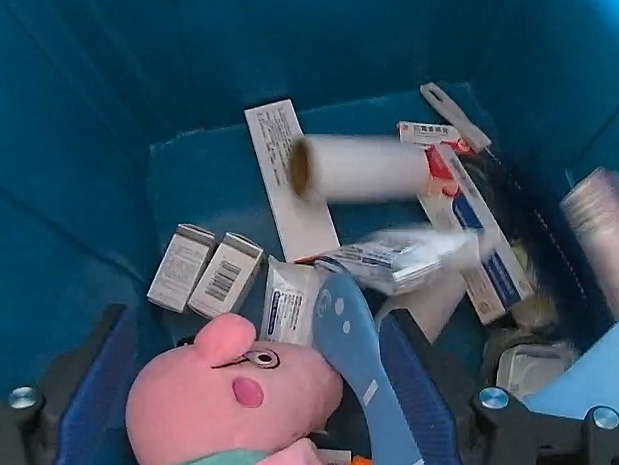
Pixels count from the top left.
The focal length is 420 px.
the white roll located at (329, 167) physical width: 4.7 cm
